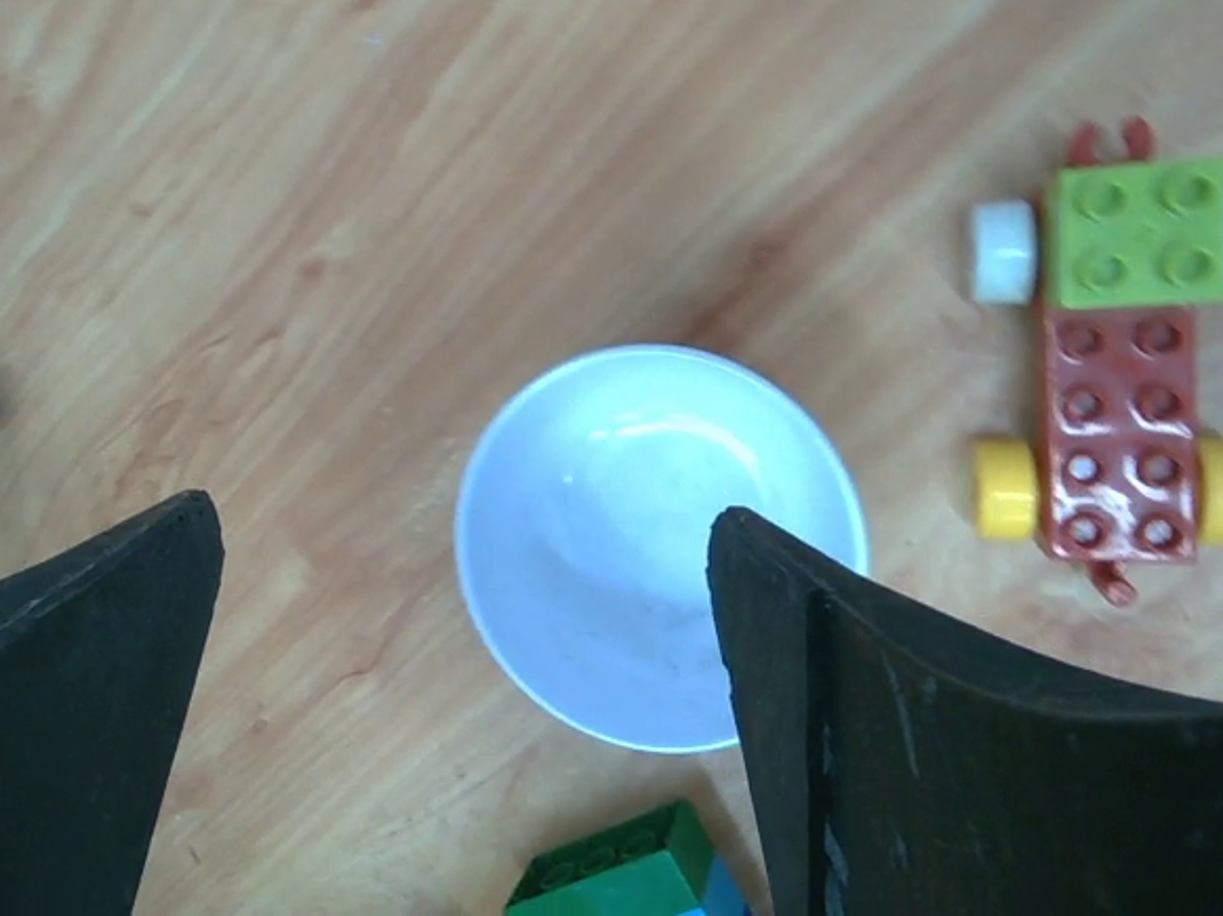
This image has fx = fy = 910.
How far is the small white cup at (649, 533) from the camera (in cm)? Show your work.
Physical span: about 11.0 cm
Opposite edges: (528, 696), (765, 379)
Apparent span = sqrt((765 - 528)^2 + (696 - 379)^2) = 396 px
Distance from the camera = focal length * physical span / apparent span = 910 * 11.0 / 396 = 25.3 cm
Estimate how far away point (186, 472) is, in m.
0.36
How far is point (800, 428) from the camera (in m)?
0.23
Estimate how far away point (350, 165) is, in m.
0.32
